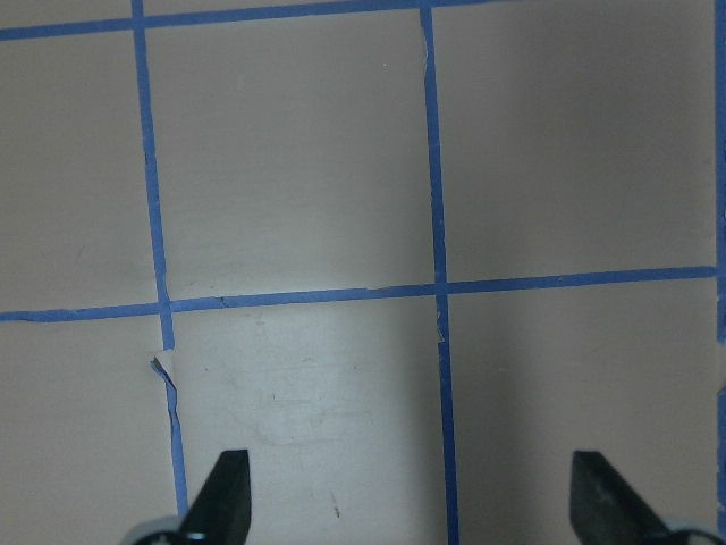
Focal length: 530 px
| point (176, 468) distance from lens | 47 cm. |
| distance between point (176, 468) and point (383, 248) | 27 cm. |
| Euclidean distance point (182, 235) to point (340, 74) | 19 cm. |
| distance camera to point (383, 248) | 45 cm. |
| point (547, 329) observed depth | 46 cm. |
